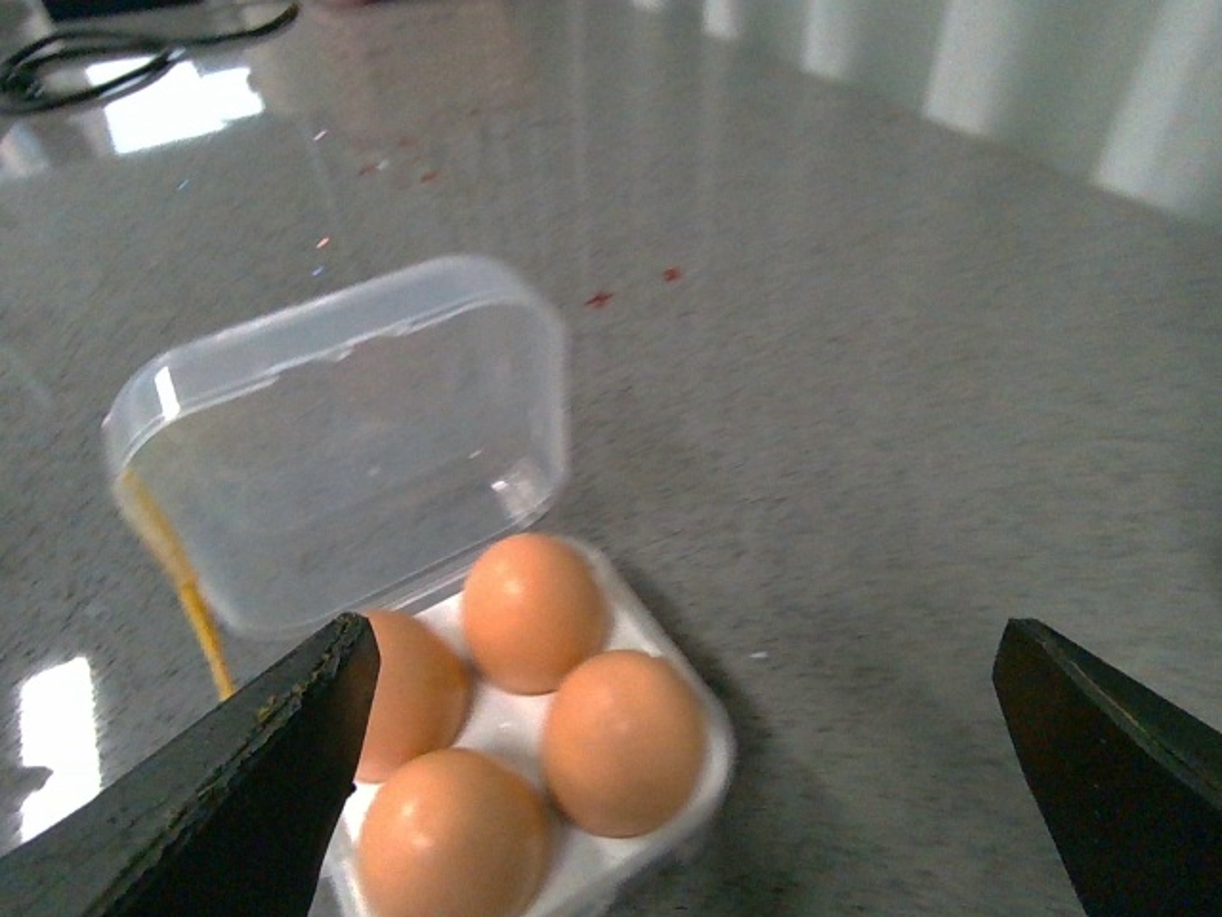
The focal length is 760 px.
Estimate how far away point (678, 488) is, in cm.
30.8
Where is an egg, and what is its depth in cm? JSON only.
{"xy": [455, 835], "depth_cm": 15.6}
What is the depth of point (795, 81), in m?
0.633
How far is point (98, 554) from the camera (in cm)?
30.0
